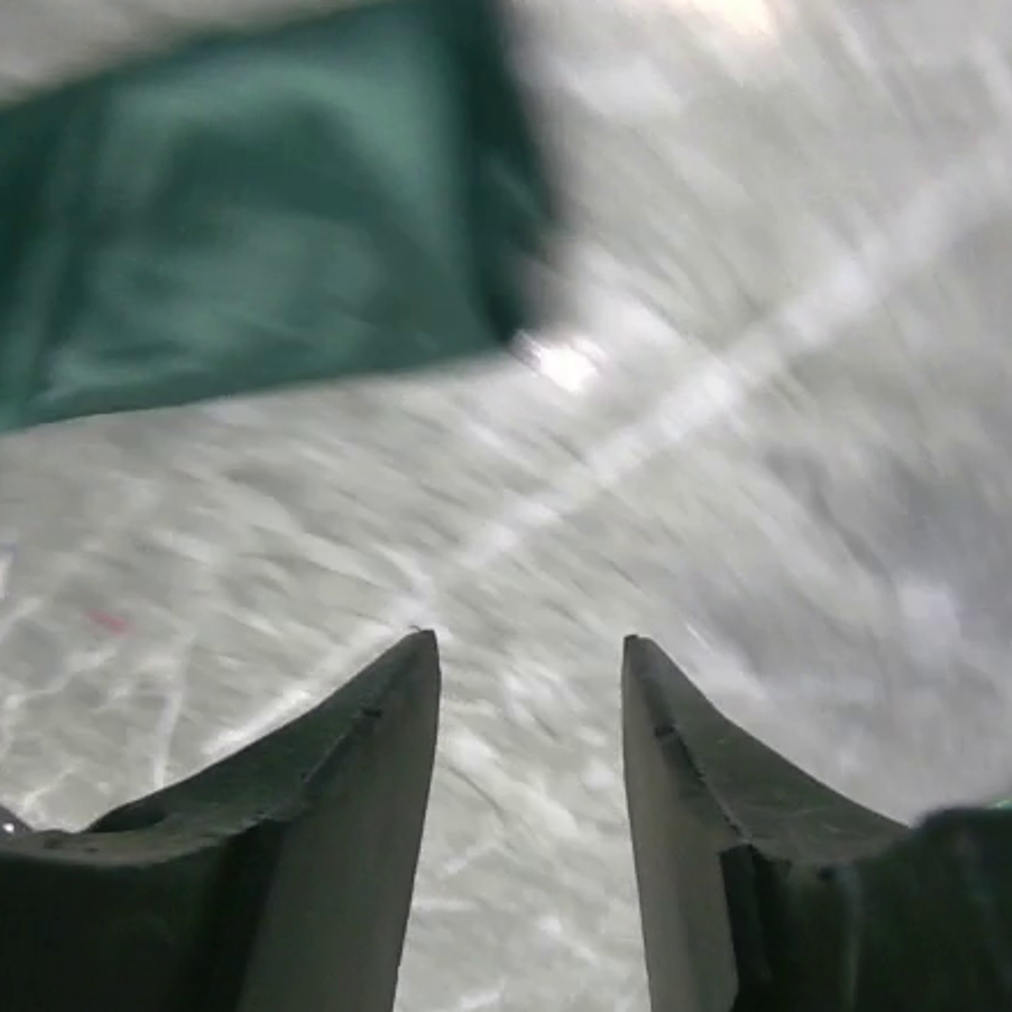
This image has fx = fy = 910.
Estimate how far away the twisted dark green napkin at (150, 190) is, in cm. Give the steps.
True size ~ 8.1 cm
Edge pixels: (125, 67), (194, 398)
Apparent size = sqrt((194 - 125)**2 + (398 - 67)**2) = 338 px
Distance = focal length * true size / apparent size = 910 * 8.1 / 338 = 21.8 cm
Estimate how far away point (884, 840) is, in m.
0.066
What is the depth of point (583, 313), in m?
0.212
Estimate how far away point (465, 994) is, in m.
0.319
